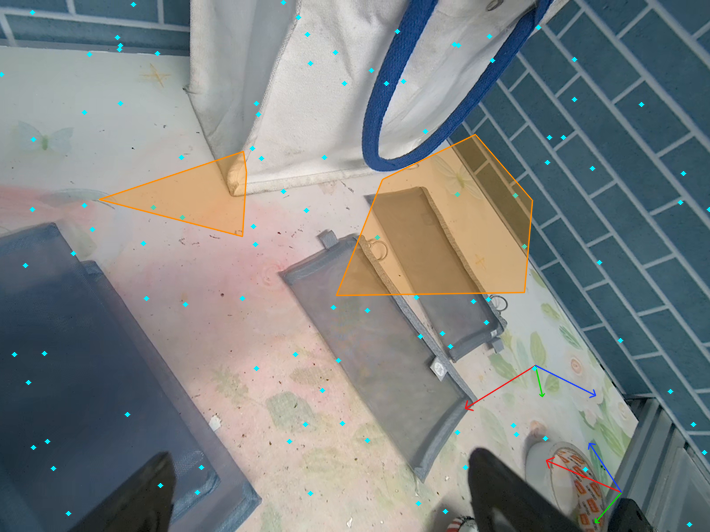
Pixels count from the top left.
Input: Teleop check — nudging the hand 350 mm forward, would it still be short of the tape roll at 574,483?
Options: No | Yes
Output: No
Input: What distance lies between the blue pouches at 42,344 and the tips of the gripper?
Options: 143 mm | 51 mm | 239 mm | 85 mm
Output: 239 mm
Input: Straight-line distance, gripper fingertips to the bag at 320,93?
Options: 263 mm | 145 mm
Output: 263 mm
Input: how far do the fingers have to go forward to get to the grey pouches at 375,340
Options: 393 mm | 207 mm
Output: 207 mm
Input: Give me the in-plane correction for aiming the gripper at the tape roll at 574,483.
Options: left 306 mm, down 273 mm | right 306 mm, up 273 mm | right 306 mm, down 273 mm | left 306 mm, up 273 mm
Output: right 306 mm, down 273 mm
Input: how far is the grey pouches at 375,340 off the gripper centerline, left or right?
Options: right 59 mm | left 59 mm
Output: right 59 mm
